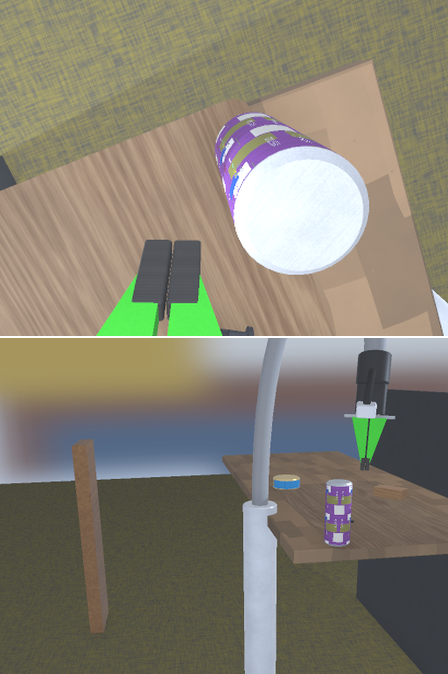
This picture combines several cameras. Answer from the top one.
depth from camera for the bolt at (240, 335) 302 mm from the camera.
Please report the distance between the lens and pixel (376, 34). Depth: 1013 mm.
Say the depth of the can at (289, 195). I'd say 144 mm.
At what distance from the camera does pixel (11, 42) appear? Pixel (11, 42) sits about 942 mm away.
